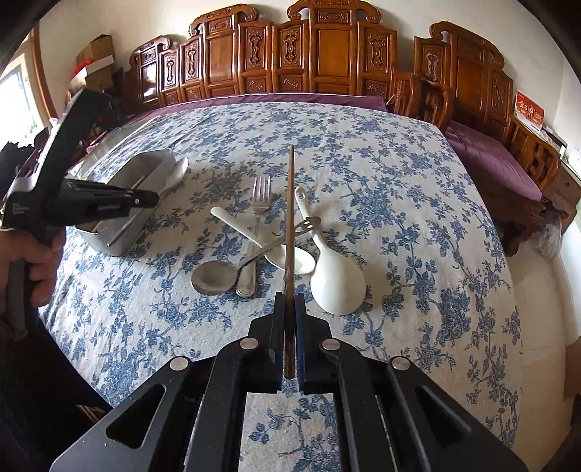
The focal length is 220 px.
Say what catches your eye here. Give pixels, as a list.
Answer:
- brown chopstick [289,203]

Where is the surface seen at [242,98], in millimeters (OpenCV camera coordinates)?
(-266, -827, 1048)

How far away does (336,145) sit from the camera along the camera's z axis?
0.402 m

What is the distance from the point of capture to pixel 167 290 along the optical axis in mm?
229

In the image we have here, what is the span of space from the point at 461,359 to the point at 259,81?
148.6 cm

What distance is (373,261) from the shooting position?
237 mm

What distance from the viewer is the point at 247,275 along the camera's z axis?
0.235 m

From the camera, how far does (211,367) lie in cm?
7.4

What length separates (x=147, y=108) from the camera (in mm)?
1323

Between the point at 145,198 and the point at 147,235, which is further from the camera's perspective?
the point at 147,235

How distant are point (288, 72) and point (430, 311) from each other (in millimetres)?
1352

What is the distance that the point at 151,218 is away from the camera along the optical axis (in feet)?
1.012

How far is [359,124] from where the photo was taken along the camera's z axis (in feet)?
1.547

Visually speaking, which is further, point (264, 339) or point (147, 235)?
point (147, 235)

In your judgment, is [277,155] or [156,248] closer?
[156,248]

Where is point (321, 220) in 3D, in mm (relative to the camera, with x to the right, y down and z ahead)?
(41, -30, 279)

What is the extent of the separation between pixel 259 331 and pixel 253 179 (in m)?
0.293

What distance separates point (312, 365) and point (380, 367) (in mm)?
26
